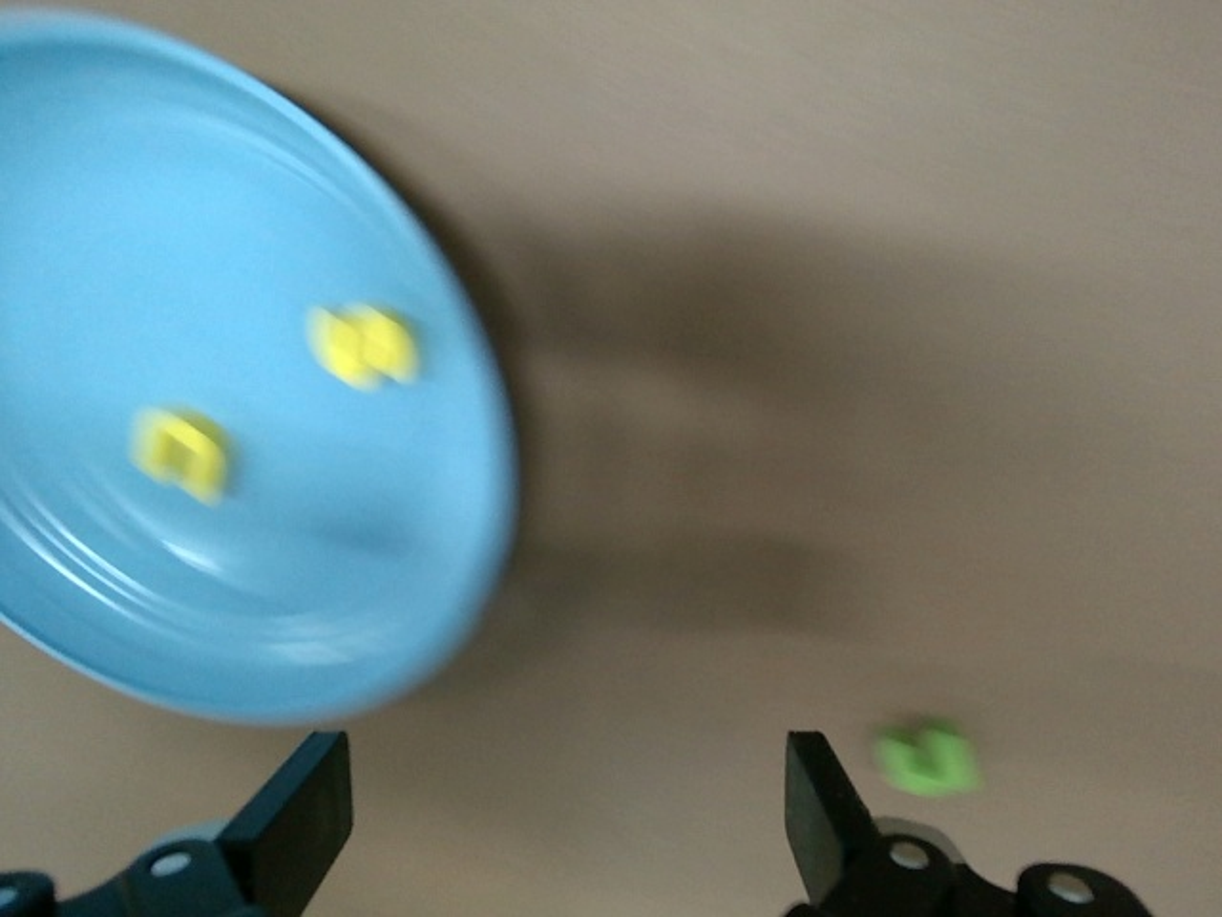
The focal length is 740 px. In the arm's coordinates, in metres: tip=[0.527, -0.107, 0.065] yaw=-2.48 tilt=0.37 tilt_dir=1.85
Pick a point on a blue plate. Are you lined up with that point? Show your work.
Blue plate: pixel (115, 249)
Where the gripper would land: (615, 573)
Gap right in the picture ≈ -0.138 m
Gap up in the picture ≈ 0.098 m
Picture right, in the arm's axes = (cos(yaw), sin(yaw)) = (cos(-2.48), sin(-2.48)) = (-0.789, -0.614)
Picture up, in the arm's axes = (-sin(yaw), cos(yaw)) = (0.614, -0.789)
Move = gap right × picture right + gap up × picture up = -0.138 × (-0.789, -0.614) + 0.098 × (0.614, -0.789) = (0.169, 0.007) m
Target = tip + move = (0.527, -0.107) + (0.169, 0.007) = (0.696, -0.100) m
Length of the move = √(0.169² + 0.007²) = 0.169 m
Lined up (within 0.02 m)? 0.169 ≥ 0.02, so no
